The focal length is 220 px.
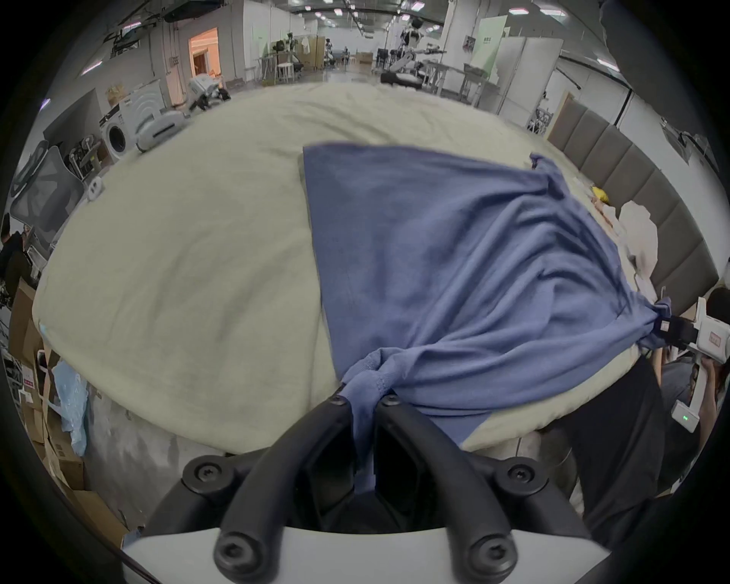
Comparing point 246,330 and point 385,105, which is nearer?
point 246,330

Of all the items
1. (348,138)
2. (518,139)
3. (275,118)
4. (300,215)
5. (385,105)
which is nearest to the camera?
(300,215)

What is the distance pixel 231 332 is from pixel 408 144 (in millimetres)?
380

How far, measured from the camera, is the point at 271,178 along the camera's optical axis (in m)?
0.232

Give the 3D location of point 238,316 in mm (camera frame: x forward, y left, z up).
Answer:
(152, 101, -19)

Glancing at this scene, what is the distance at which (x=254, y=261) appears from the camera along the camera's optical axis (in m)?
0.170

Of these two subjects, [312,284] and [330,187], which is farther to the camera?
[330,187]

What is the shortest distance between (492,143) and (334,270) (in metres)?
0.582

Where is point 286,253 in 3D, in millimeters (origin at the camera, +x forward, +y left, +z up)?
(177, 69, 34)

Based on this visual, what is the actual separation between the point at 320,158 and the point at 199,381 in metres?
0.264

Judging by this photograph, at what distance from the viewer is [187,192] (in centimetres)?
21.7

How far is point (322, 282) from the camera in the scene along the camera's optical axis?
0.165 m

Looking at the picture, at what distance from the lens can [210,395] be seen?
0.415 feet

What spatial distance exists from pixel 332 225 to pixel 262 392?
150 millimetres

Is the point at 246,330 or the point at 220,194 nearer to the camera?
the point at 246,330

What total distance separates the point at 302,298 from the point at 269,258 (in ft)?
0.160

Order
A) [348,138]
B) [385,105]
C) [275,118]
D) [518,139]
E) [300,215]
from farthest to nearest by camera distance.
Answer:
1. [518,139]
2. [385,105]
3. [275,118]
4. [348,138]
5. [300,215]

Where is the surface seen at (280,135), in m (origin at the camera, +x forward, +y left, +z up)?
(0.301, 0.153, 0.283)

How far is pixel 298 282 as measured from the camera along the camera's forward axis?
0.552ft

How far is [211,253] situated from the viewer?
0.169 metres

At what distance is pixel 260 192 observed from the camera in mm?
217

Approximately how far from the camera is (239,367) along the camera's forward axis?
0.450 ft

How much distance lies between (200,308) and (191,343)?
0.030m
